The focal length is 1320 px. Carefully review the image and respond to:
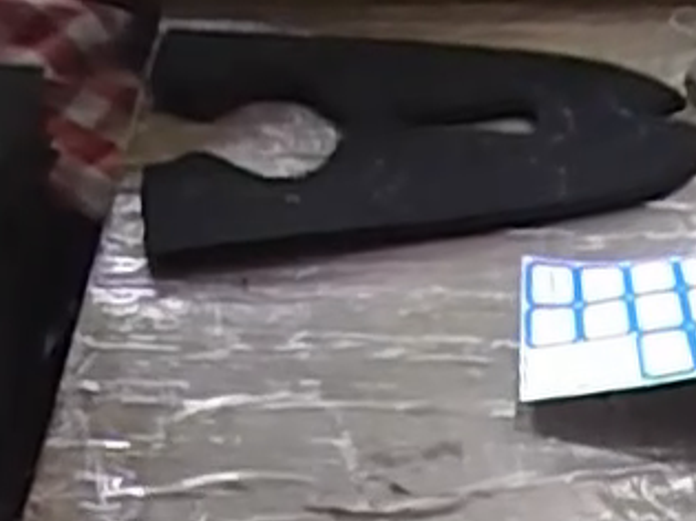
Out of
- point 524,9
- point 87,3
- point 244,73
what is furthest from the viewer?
point 87,3

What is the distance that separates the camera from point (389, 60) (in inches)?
32.23

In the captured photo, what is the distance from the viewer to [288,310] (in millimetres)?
635

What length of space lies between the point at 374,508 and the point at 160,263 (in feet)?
0.606

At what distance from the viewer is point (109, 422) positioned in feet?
1.846

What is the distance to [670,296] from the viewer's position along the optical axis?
616 mm

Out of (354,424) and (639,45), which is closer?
(354,424)

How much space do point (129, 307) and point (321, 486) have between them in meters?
0.148

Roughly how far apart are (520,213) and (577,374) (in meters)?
0.134

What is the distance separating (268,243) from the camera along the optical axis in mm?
663

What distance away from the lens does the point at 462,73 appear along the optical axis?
31.68 inches

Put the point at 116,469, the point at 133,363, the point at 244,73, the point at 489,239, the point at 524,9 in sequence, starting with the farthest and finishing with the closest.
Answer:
the point at 524,9
the point at 244,73
the point at 489,239
the point at 133,363
the point at 116,469

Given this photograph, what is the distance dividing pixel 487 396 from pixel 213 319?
136 mm

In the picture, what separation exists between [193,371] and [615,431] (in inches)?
7.34

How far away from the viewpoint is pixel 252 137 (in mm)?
758

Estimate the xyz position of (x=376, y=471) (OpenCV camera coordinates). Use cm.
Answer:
(1.2, 8.6, 54.7)

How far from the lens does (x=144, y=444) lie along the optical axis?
0.555 metres

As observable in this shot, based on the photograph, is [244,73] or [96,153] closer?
[244,73]

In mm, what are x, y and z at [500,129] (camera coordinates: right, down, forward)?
(88, -76, 758)

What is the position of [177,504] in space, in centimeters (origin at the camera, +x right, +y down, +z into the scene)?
(-6.7, 9.6, 53.0)

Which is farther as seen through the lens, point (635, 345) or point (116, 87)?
point (116, 87)

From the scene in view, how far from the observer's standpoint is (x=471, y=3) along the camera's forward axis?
35.33 inches

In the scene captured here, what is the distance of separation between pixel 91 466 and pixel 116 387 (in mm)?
48
